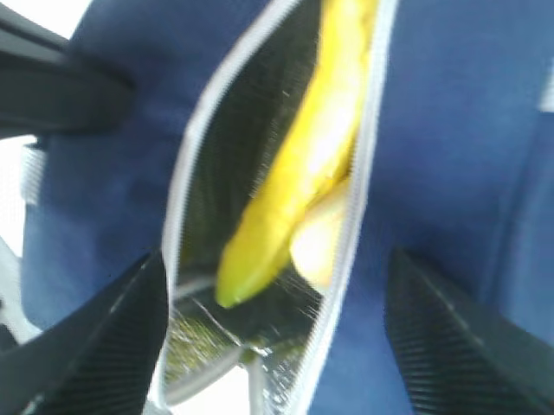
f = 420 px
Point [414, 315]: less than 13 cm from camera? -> Yes
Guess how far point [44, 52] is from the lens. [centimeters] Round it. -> ~14 cm
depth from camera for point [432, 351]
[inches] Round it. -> ~4 in
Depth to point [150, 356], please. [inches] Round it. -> ~4 in
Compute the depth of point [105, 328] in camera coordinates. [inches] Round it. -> ~3 in
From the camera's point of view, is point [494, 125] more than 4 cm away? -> Yes
